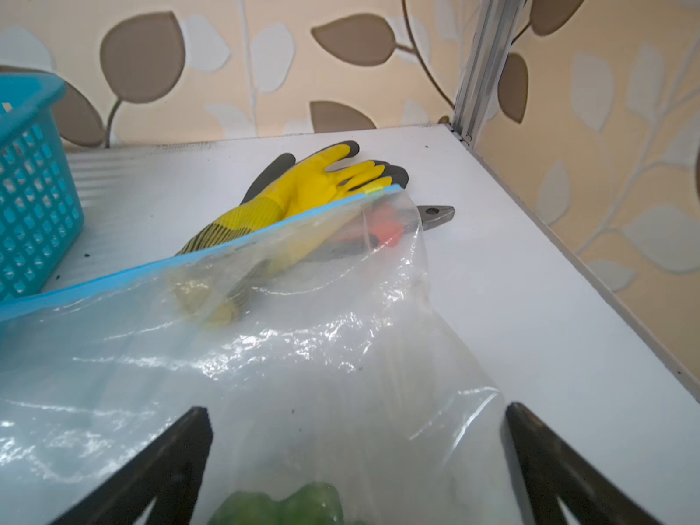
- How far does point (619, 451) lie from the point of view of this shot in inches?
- 6.7 inches.
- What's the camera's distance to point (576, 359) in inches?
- 8.3 inches.
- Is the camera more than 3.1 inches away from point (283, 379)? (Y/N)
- Y.
